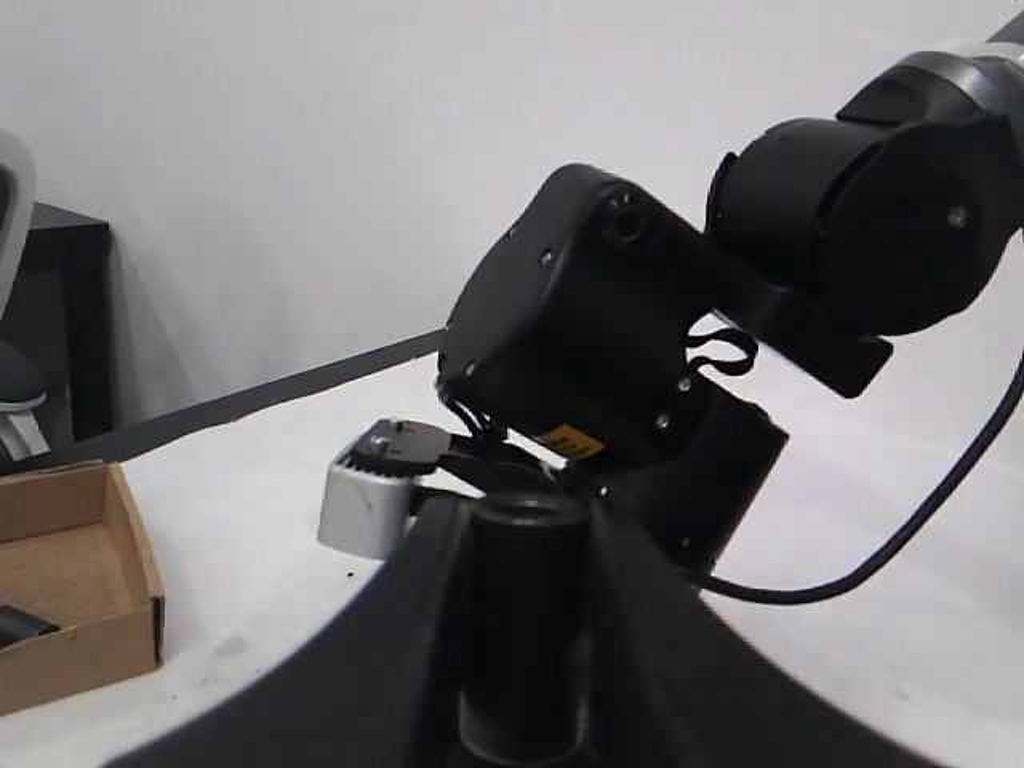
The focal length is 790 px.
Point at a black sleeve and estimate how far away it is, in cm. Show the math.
Location: (520, 640)
Edge pixels: (470, 626), (583, 631)
Apparent size = √((583 - 470)² + (631 - 626)²) = 113 px
Real size ≈ 1.5 cm
Depth = focal length · real size / apparent size = 790 · 1.5 / 113 = 10.5 cm
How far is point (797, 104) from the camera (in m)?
0.726
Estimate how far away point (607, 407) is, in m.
0.231
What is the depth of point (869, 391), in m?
0.750
